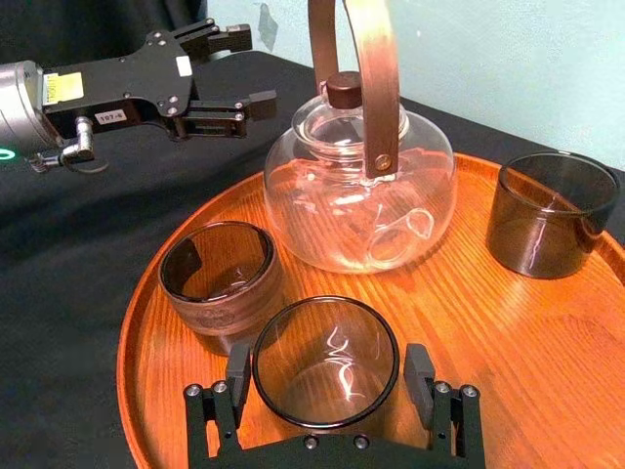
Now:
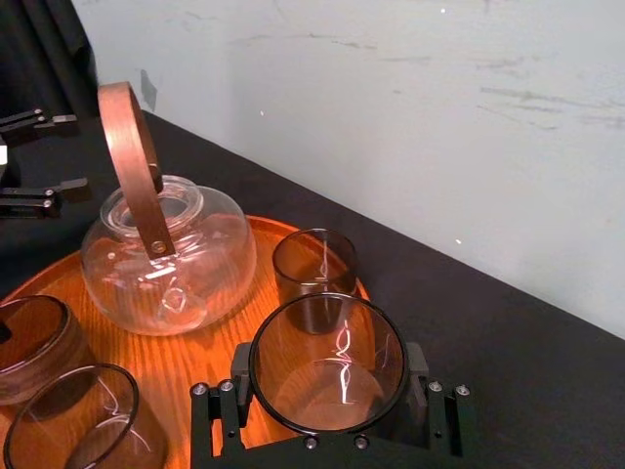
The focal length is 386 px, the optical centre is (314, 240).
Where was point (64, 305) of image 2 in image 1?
[265, 233]
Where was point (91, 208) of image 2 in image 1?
[232, 146]
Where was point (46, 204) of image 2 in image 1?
[238, 118]
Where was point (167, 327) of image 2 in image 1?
[369, 263]
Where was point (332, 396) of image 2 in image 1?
out of view
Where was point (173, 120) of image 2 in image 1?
[295, 58]
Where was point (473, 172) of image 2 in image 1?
out of view
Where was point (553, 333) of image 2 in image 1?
out of view
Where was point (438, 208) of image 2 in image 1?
out of view
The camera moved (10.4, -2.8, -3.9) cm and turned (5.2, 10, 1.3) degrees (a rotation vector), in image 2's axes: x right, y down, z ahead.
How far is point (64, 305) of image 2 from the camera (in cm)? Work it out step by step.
Same point in image 1: (265, 233)
Lens distortion: small
Corrected for the turn = (265, 233) rotated by (-5.2, -10, -1.3) degrees = (194, 271)
Shift in x = 194 − 64 = 130 px
Pixels from centre = 194 − 314 = -120 px
Depth = (focal length × move right − pixels from centre × move ahead) ÷ shift = (386 × 10.4 − (-120) × (-3.9)) ÷ 130 = (4014.4 − 468) ÷ 130 = 3546.4 ÷ 130 = 27.3 cm
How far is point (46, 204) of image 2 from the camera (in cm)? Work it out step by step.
Same point in image 1: (238, 118)
Lens distortion: small
Corrected for the turn = (238, 118) rotated by (-5.2, -10, -1.3) degrees = (165, 153)
Shift in x = 165 − 46 = 119 px
Pixels from centre = 165 − 314 = -149 px
Depth = (focal length × move right − pixels from centre × move ahead) ÷ shift = (386 × 10.4 − (-149) × (-3.9)) ÷ 119 = (4014.4 − 581.1) ÷ 119 = 3433.3 ÷ 119 = 28.9 cm
